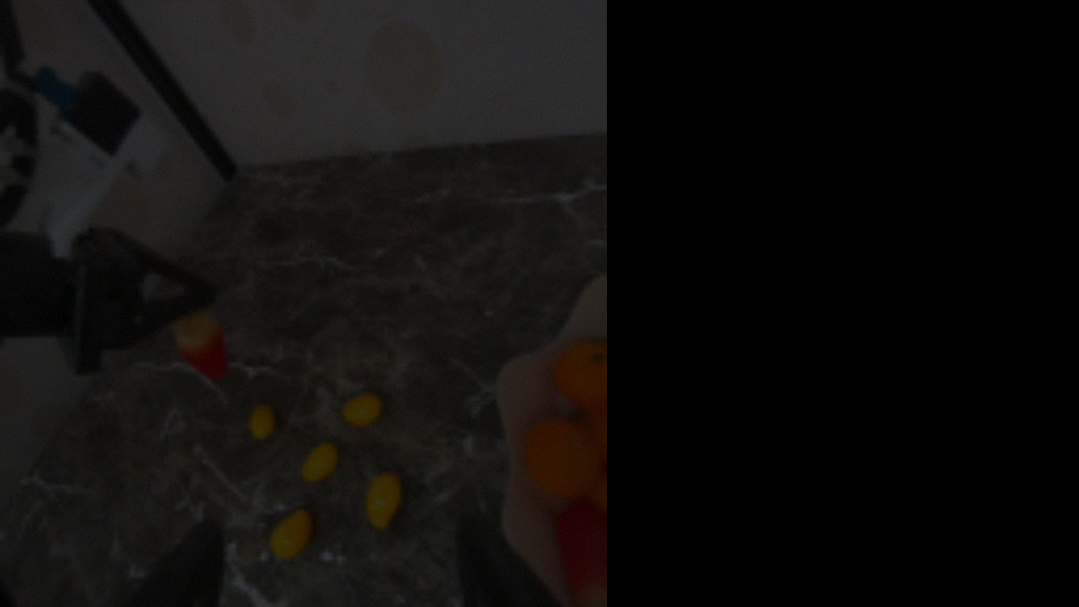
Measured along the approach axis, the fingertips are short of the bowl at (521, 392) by 15 cm.
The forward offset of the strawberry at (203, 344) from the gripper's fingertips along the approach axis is 19 cm.
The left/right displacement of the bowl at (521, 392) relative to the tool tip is 13 cm to the right.
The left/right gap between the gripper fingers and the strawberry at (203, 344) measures 11 cm to the left.
